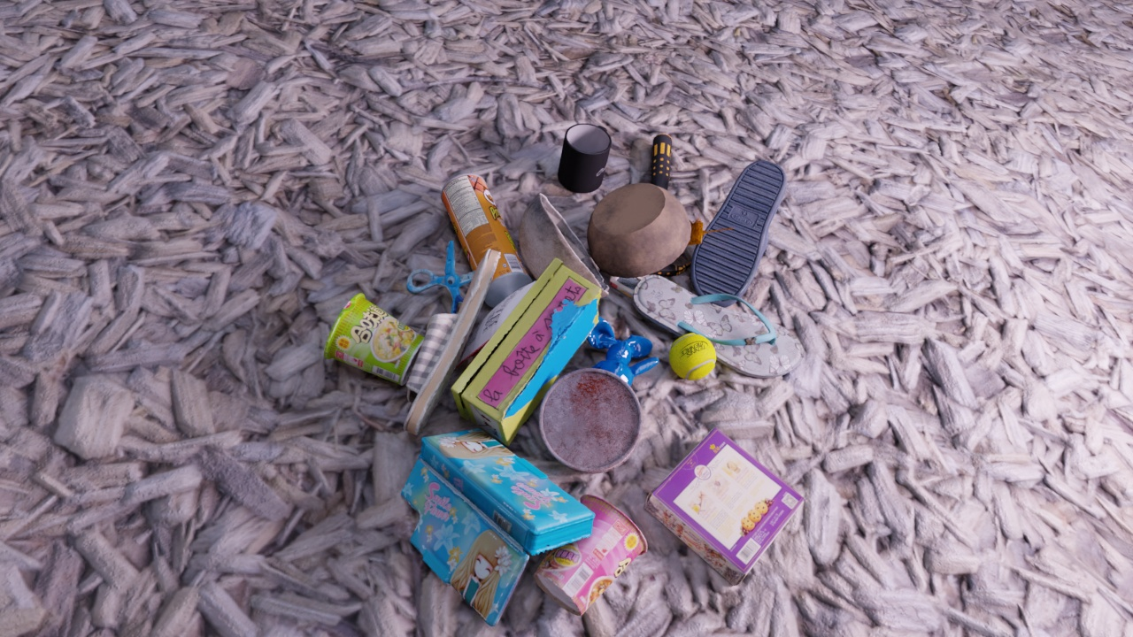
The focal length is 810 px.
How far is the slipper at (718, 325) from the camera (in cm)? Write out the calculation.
Edges: (639, 279), (794, 368)
True span across the view ≈ 26.2 cm
Apparent span = √((794 − 639)² + (368 − 279)²) = 179 px
Depth = focal length × true span ÷ apparent span = 810 × 26.2 ÷ 179 = 118.6 cm
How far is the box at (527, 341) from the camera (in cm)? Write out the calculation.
Edges: (583, 276), (475, 423)
True span across the view ≈ 23.5 cm
Apparent span = √((583 − 475)² + (423 − 276)²) = 182 px
Depth = focal length × true span ÷ apparent span = 810 × 23.5 ÷ 182 = 104.6 cm
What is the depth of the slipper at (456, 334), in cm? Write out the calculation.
Edges: (496, 250), (410, 433)
True span across the view ≈ 26.4 cm
Apparent span = √((496 − 410)² + (433 − 250)²) = 202 px
Depth = focal length × true span ÷ apparent span = 810 × 26.4 ÷ 202 = 105.9 cm
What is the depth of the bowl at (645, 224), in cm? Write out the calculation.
Edges: (587, 232), (691, 232)
True span across the view ≈ 16.0 cm
Apparent span = 691 − 587 = 104 px
Depth = focal length × true span ÷ apparent span = 810 × 16.0 ÷ 104 = 124.6 cm
